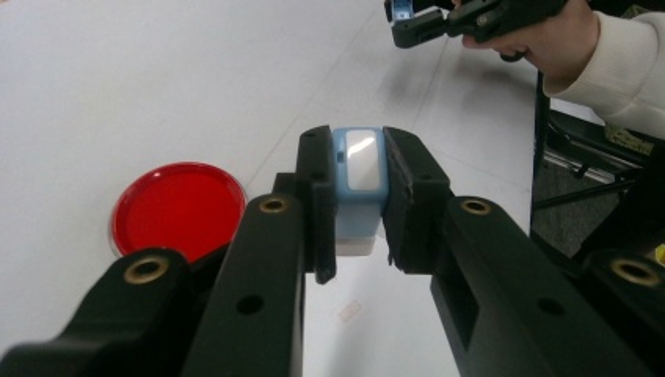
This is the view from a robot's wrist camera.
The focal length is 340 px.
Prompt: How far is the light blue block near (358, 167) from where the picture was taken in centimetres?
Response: 10

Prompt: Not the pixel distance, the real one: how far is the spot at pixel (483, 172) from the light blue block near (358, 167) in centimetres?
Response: 21

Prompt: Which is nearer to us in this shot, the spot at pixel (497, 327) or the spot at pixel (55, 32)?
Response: spot at pixel (497, 327)

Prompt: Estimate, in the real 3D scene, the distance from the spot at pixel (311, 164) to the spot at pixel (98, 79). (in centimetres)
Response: 27

